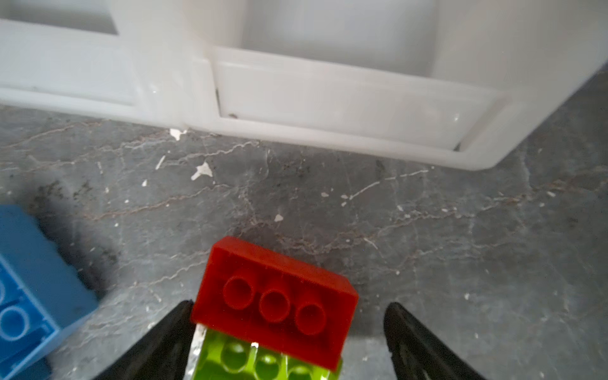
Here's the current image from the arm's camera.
If only the left half of the picture were kept, would the studded blue brick at pixel (47, 302) be cropped out?
=> no
Which vertical edge of the picture, left or right, is nearest to the studded blue brick at pixel (47, 302)?
=> left
